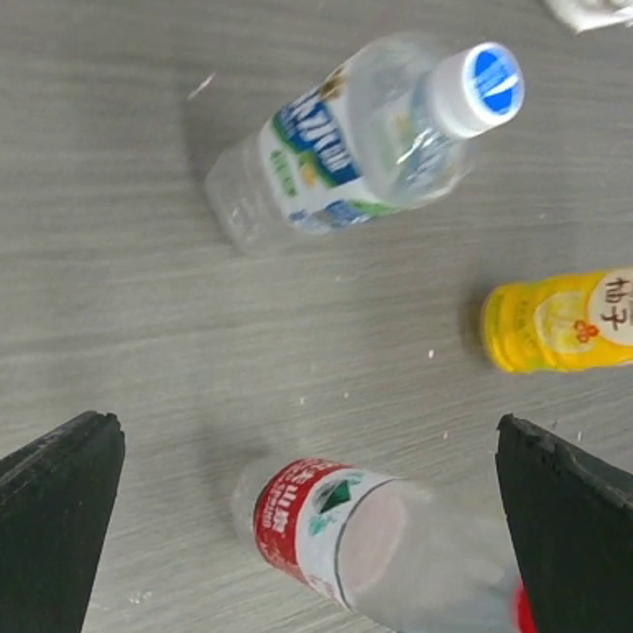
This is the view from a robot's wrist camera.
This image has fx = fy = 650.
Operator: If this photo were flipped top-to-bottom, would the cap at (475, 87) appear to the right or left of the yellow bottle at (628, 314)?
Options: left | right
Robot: left
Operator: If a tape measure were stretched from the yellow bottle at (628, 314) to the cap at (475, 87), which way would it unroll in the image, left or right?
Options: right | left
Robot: left
